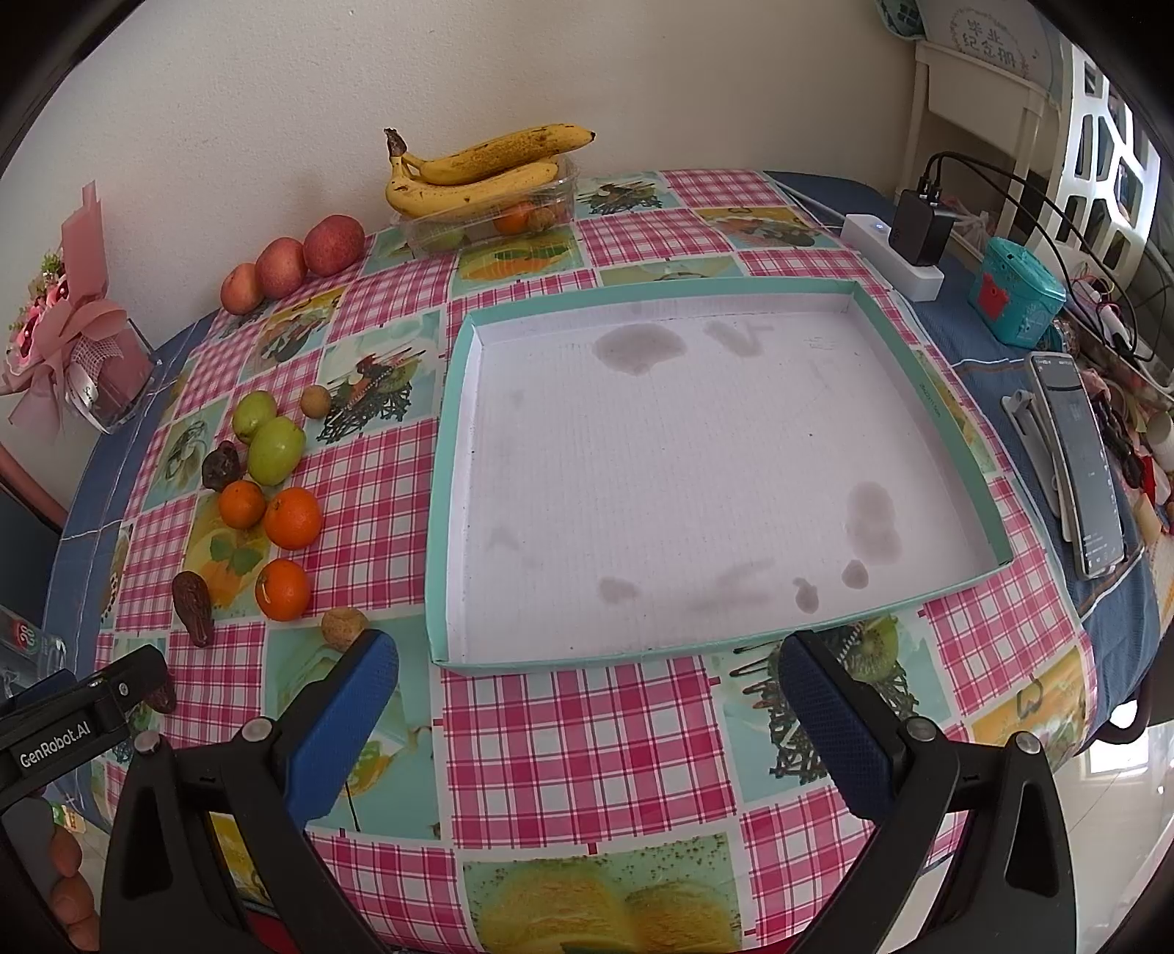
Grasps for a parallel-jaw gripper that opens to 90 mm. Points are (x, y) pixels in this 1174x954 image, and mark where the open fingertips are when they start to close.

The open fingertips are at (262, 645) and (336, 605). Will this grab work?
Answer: No

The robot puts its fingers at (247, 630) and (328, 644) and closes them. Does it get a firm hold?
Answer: No

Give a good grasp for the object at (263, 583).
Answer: [[258, 616], [329, 574]]

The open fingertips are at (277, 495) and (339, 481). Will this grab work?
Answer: No

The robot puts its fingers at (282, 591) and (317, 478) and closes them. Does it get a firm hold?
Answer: No

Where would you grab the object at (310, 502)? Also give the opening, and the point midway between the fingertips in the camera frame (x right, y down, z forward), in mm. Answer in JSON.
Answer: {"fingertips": [[275, 565], [327, 487]], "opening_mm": 61, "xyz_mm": [-177, 13, 241]}

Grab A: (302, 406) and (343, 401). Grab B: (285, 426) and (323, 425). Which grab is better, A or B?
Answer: A

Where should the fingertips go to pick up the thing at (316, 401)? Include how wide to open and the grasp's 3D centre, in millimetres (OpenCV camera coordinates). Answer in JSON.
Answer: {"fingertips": [[295, 410], [348, 404]], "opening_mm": 59, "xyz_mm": [-203, -74, 297]}

